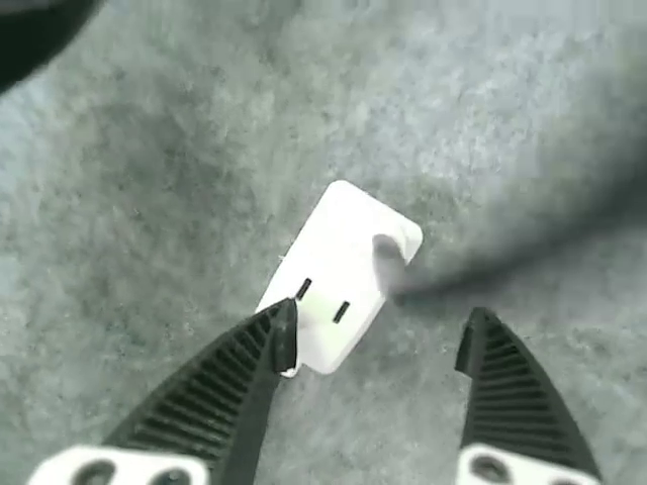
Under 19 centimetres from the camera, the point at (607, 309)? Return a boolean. true
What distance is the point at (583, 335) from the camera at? Approximately 14.2 centimetres.
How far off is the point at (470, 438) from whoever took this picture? Somewhere near 8.3 centimetres.
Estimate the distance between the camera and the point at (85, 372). Somewhere near 14.7 centimetres.
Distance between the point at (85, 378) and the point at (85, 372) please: About 0.2 centimetres.
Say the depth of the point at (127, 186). Close to 14.4 centimetres.
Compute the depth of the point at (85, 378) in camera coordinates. 14.8 centimetres, roughly.
